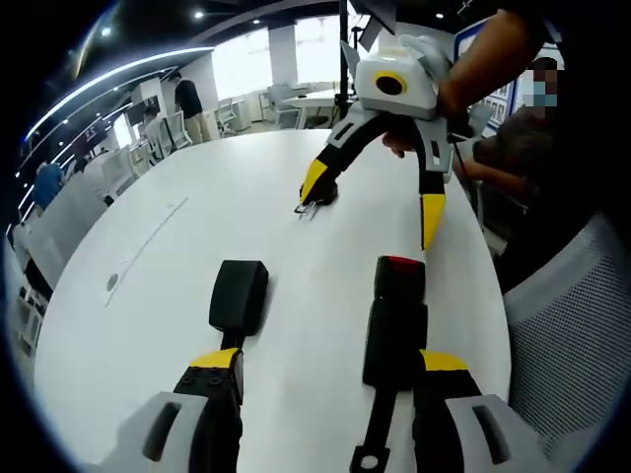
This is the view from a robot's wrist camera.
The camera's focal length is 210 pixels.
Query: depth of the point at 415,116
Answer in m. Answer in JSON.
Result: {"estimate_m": 0.16}
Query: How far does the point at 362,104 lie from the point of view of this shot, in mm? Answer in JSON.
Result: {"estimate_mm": 172}
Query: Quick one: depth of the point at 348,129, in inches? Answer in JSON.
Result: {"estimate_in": 7}
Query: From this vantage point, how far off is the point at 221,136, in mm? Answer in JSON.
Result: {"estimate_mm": 3170}
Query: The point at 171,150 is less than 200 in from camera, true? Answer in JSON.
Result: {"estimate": true}
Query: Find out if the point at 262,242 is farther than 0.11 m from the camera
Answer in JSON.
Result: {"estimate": true}
